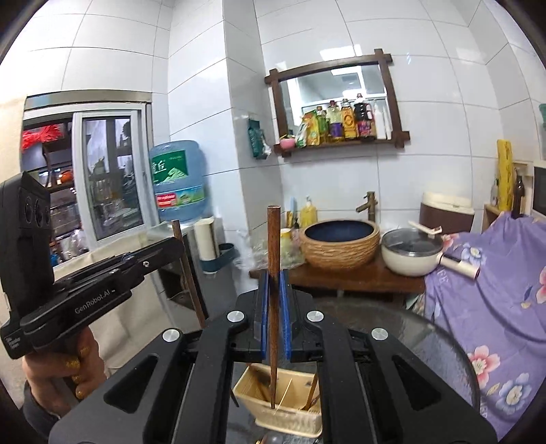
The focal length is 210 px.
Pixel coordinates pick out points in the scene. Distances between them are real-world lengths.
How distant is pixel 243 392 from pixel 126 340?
1.001 metres

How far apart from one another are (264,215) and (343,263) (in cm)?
50.8

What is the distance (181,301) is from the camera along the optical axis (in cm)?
102.8

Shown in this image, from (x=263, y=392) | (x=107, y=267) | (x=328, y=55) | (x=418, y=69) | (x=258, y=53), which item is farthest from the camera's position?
(x=258, y=53)

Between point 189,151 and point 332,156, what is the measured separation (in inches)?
29.89

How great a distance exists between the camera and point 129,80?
788mm

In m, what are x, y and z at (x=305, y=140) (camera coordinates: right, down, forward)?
(0.176, -0.431, 1.073)

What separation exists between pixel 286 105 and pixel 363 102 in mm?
484

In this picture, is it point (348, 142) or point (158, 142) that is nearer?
point (348, 142)

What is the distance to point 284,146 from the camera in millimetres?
1125

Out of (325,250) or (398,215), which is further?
(398,215)

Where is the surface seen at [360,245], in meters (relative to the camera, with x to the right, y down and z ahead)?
(0.347, 0.099, 0.780)

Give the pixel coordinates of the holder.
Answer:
(283,406)

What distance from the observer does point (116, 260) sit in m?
0.153

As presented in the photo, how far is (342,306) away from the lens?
63.5 centimetres

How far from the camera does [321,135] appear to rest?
3.388 feet

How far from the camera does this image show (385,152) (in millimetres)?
972

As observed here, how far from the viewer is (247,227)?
3.301 feet
